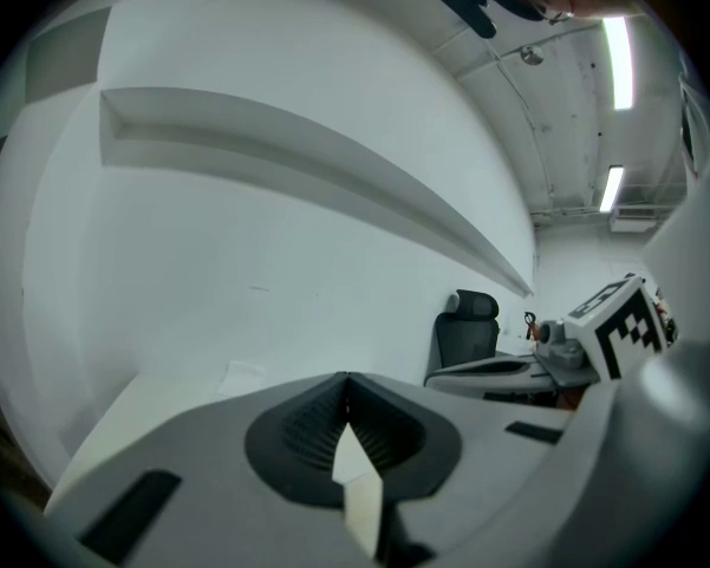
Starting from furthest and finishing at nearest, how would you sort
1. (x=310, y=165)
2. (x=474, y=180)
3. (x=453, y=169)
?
(x=474, y=180) → (x=453, y=169) → (x=310, y=165)

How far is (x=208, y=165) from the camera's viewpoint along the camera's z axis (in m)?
0.352

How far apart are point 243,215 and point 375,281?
0.491 metres

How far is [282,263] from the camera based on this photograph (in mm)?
489

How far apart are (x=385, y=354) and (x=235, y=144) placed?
929mm

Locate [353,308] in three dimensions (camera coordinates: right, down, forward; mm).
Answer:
(-4, 89, 628)

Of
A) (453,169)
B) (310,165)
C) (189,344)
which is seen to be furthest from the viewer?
(453,169)

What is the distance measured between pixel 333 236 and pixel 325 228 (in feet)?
0.127

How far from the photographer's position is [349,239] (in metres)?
0.607

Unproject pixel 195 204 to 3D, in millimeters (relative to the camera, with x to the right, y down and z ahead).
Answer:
(-416, -209, 348)

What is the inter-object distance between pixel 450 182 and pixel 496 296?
4.958 feet

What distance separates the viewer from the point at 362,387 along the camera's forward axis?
84 millimetres

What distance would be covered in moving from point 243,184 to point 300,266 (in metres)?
0.290

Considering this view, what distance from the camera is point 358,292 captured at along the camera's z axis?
0.636 m

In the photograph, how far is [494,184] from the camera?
1.081 meters

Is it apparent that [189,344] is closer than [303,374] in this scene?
Yes

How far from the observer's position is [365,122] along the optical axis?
0.432 metres

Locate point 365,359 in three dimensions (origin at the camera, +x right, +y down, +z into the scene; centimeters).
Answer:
(4.3, 29.8, 66.7)

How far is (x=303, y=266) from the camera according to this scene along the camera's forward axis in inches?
20.59

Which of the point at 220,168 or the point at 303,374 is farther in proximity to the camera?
the point at 303,374

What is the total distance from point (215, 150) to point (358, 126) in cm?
41.8

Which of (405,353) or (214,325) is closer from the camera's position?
(214,325)

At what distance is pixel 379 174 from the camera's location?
56.8cm
